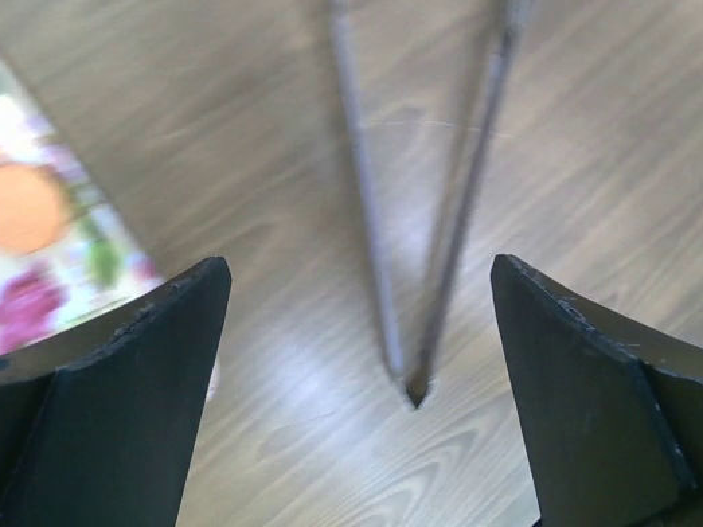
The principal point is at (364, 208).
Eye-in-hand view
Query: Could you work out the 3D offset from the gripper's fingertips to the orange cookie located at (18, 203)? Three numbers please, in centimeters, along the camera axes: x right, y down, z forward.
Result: [-16.3, -2.0, 9.8]
